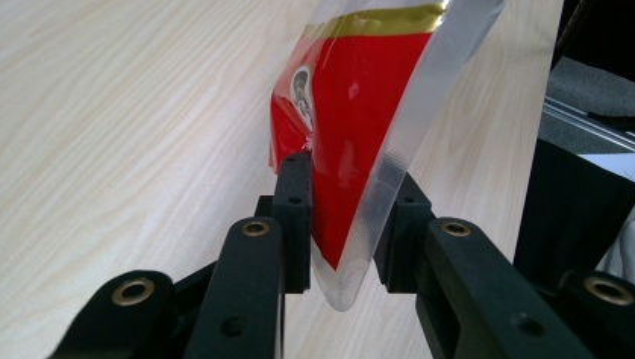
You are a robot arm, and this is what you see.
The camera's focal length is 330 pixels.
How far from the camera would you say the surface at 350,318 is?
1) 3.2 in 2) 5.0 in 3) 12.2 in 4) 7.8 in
4
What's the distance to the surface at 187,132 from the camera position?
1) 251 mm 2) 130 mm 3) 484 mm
1
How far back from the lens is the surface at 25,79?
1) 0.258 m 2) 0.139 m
1
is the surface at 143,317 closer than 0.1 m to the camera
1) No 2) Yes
2
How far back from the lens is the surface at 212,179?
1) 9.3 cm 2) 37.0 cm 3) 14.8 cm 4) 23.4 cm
4
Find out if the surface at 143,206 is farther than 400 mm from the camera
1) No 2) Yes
1
